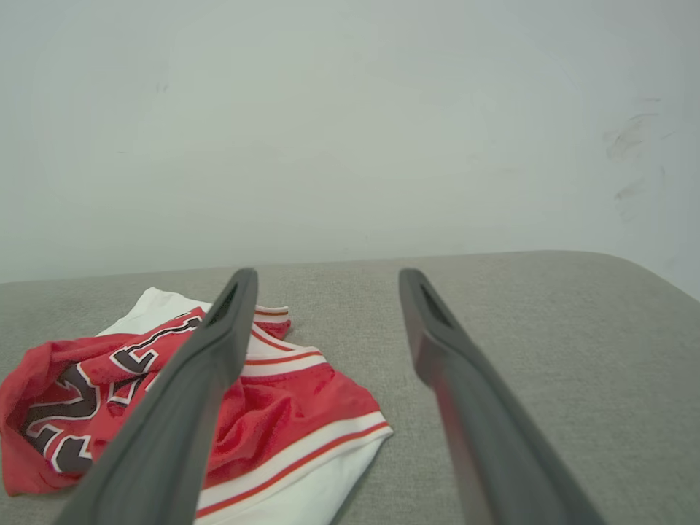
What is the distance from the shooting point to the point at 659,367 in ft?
0.947

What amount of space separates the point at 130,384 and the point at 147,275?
1.061 feet

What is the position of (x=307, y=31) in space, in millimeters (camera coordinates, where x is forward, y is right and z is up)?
(516, -63, 342)

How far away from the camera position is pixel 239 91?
1.804 feet

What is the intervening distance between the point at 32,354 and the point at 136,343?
6.8cm

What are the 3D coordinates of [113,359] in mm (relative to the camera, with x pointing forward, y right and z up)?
(212, -149, -61)

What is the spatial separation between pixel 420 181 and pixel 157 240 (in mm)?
501

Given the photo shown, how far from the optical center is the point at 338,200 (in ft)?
2.051

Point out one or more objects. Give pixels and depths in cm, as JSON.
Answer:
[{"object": "garment", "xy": [294, 408], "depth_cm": 21.0}]

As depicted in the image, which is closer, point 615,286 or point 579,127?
point 615,286

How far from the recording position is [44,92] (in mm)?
546

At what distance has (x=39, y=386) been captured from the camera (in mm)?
206

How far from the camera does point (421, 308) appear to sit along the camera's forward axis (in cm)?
9.0

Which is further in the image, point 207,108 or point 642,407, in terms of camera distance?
point 207,108

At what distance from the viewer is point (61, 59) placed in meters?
0.525

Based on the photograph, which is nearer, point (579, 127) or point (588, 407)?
point (588, 407)

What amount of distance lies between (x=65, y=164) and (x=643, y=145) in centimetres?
98.5

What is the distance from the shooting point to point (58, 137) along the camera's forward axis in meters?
0.577
